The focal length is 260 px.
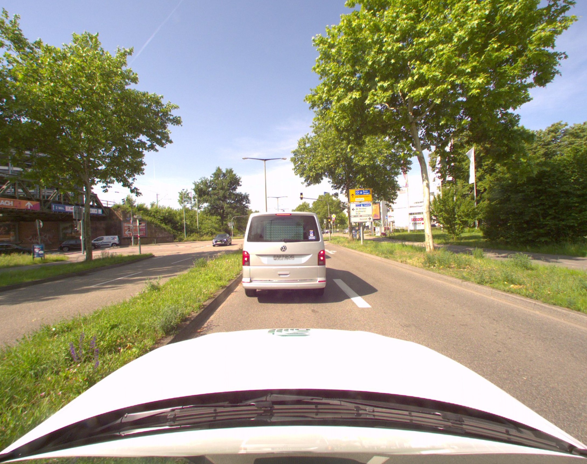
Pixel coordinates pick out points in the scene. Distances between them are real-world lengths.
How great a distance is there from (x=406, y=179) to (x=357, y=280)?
35953 millimetres

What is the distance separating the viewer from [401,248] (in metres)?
17.0

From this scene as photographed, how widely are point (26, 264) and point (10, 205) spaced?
19.2 meters

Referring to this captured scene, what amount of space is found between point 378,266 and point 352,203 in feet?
43.8

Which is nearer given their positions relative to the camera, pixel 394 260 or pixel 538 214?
pixel 394 260

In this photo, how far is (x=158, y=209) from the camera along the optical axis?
53026 mm

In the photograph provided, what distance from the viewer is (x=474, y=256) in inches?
473

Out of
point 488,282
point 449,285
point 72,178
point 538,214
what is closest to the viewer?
point 488,282

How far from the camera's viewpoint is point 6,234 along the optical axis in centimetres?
3586

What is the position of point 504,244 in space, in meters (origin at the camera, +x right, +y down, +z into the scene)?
(12.66, 0.72, 16.31)

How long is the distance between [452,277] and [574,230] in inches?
455

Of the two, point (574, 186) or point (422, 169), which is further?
point (574, 186)

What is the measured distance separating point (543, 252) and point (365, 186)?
16.3 meters

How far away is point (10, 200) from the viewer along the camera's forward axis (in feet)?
91.1

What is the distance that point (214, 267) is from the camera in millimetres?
9256

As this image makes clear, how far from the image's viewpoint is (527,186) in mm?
14308

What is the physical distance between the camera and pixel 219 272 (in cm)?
721

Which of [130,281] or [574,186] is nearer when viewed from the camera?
[130,281]

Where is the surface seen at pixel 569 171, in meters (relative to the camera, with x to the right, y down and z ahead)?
(14.12, -3.05, 13.94)

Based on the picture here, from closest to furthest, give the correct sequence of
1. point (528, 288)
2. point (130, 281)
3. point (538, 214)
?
point (528, 288) < point (130, 281) < point (538, 214)

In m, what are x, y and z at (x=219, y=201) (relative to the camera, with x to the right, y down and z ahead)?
(-22.04, -8.82, 76.40)

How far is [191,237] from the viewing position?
5237 cm

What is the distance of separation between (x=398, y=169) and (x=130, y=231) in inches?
1465
